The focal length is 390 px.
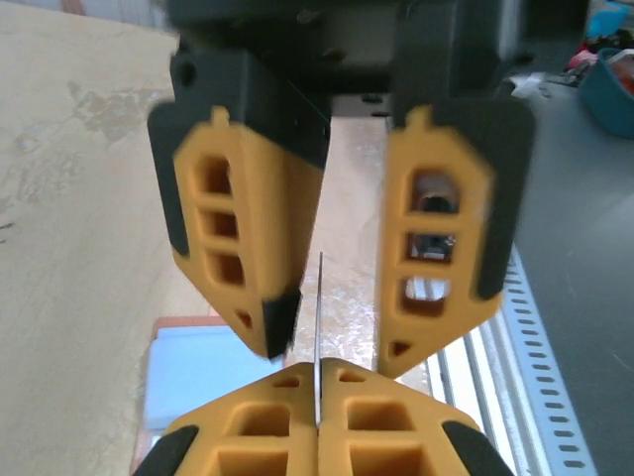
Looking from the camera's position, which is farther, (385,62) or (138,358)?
(138,358)

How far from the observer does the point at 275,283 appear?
0.347 feet

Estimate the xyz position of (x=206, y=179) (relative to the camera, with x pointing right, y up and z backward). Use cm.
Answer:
(-2.6, 1.4, -9.4)

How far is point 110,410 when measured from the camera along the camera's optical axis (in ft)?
0.886

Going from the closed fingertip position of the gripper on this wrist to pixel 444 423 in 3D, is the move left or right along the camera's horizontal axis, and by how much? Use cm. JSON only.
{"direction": "right", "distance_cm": 2.0}

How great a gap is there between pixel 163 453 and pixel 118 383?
267 millimetres

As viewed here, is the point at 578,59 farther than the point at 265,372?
Yes

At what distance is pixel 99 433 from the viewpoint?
261 millimetres

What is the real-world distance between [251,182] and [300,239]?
3.8cm

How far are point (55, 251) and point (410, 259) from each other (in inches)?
13.69

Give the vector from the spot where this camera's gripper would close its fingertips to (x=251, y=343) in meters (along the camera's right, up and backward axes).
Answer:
(-0.017, 0.005, -0.010)

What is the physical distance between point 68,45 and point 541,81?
742 millimetres

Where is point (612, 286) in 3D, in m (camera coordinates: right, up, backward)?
(0.334, -0.056, -0.426)

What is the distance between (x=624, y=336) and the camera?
38.9 cm

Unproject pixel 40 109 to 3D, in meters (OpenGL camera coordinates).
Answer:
(-0.301, 0.139, -0.421)

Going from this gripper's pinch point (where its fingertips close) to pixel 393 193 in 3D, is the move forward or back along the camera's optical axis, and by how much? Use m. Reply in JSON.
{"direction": "back", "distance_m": 0.018}

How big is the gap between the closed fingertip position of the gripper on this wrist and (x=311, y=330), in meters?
0.243

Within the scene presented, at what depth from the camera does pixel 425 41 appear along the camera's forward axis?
0.221ft

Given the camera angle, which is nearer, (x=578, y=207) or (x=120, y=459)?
(x=120, y=459)

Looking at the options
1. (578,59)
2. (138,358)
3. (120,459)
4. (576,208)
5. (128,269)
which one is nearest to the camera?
(120,459)

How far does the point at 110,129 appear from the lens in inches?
16.69

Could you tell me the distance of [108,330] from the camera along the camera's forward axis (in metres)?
0.301

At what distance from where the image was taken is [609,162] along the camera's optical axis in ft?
1.862

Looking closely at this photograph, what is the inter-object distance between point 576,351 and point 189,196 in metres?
0.413

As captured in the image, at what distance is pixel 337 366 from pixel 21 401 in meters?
0.285

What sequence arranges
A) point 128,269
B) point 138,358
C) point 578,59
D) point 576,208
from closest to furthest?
point 138,358
point 128,269
point 576,208
point 578,59

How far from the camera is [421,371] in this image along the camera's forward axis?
33.0cm
